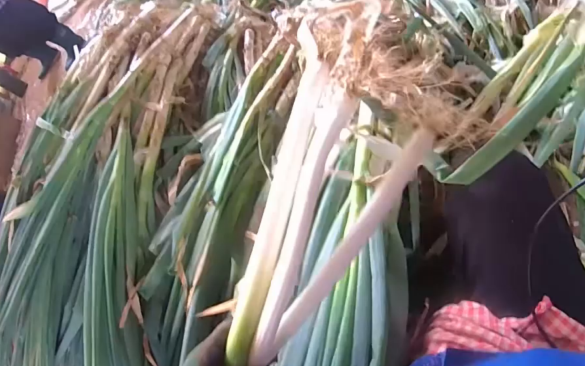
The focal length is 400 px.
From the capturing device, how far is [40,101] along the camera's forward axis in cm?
229.7

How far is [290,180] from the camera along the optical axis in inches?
14.78

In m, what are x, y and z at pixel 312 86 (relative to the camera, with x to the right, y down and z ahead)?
(0.018, -0.093, 0.380)

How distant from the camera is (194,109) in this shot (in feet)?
3.19

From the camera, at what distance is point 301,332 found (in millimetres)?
474

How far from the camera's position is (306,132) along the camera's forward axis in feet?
1.23

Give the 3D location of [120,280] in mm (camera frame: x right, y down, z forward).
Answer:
(-327, 172, 695)

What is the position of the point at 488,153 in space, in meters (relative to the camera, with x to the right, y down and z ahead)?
(0.227, -0.040, 0.434)

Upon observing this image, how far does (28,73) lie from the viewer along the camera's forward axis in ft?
8.14

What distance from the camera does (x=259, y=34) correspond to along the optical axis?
3.339 ft

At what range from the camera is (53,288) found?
71.2 centimetres

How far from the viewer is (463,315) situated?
467 millimetres
